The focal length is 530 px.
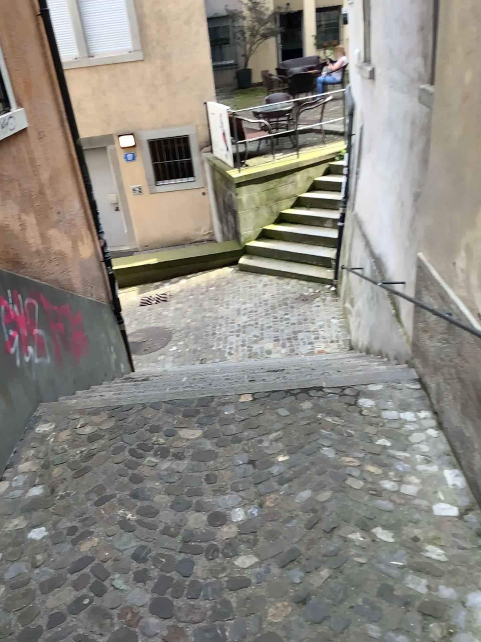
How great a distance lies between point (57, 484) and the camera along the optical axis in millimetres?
2758

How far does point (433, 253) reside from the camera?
8.57 ft

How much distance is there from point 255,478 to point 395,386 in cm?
110

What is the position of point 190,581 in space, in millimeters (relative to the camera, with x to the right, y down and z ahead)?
(-199, 1088, 2162)

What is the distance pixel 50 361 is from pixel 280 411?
1.70 meters

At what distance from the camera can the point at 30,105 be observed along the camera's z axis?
3.79 m

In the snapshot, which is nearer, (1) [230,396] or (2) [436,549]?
(2) [436,549]

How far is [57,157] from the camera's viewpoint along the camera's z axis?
4.49 metres

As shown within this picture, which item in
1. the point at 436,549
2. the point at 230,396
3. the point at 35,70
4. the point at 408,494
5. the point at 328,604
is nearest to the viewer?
the point at 328,604

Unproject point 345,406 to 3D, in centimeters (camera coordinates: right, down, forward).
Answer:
(62, 54, 312)

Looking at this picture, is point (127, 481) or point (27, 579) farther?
point (127, 481)

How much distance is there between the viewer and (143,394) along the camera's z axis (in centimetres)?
343

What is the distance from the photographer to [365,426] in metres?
2.93

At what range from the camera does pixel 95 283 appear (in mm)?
4699

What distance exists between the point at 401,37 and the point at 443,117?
1.49 m

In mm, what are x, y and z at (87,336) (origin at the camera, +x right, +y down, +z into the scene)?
(-1258, 183, 4410)

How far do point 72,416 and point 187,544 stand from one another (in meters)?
1.31

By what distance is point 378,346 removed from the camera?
4.61 m

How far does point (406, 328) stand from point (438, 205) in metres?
1.44

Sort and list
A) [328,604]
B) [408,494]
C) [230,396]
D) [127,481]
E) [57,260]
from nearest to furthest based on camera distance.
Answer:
[328,604], [408,494], [127,481], [230,396], [57,260]

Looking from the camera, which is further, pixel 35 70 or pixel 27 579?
pixel 35 70

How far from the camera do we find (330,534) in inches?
90.7

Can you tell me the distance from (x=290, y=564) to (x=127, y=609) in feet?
2.19
